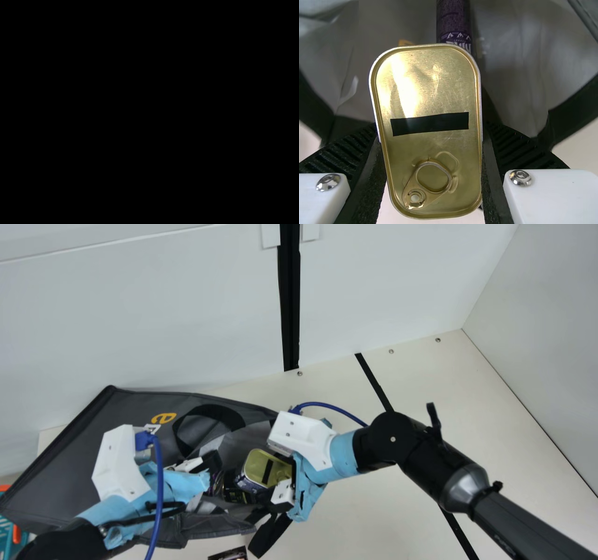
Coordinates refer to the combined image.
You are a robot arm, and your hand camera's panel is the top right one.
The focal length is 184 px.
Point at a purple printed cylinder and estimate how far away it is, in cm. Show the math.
Position in the image: (454, 20)
Edges: (436, 26), (470, 26)
Apparent size = 470 - 436 = 34 px
Real size: about 5.2 cm
Depth = focal length * real size / apparent size = 184 * 5.2 / 34 = 28.1 cm
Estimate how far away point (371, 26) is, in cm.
33.1
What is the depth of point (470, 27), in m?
0.28
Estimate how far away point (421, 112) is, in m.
0.10
